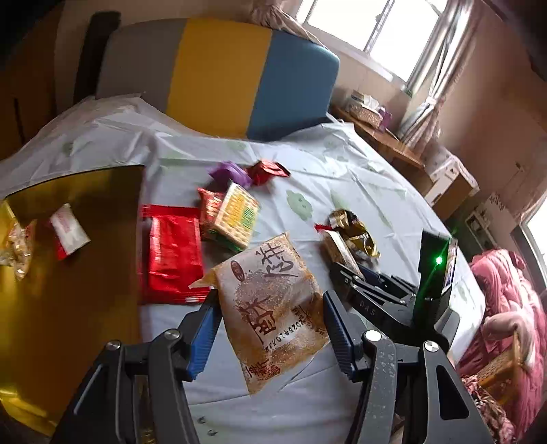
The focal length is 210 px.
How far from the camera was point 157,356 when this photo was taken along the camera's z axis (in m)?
0.059

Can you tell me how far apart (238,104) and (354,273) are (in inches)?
33.14

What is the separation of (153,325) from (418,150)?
6.227 ft

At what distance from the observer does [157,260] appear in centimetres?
18.0

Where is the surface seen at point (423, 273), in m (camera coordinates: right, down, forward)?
(0.130, 0.030, 0.143)

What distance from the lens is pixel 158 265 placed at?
7.01 inches

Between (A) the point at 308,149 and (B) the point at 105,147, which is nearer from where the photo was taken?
(B) the point at 105,147

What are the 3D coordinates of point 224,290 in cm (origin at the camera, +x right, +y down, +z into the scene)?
(-2.4, 2.7, 10.4)

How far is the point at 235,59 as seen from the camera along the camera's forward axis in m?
0.617

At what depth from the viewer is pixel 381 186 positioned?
514 millimetres

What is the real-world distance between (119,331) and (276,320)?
15.1cm

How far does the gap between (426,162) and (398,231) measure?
1.515 meters

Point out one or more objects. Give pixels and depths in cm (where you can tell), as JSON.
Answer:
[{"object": "tan cracker pouch", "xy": [273, 307], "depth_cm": 10.4}, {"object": "bench", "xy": [307, 164], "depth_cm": 43.8}, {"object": "gold box", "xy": [68, 273]}, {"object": "pale cloud-printed tablecloth", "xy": [342, 178], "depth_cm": 45.3}]

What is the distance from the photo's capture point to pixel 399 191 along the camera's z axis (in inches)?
21.66

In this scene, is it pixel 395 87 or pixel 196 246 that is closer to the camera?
pixel 196 246

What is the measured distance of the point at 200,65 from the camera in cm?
59.6

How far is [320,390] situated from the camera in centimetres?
16.0

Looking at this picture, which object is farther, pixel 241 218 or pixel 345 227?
pixel 345 227
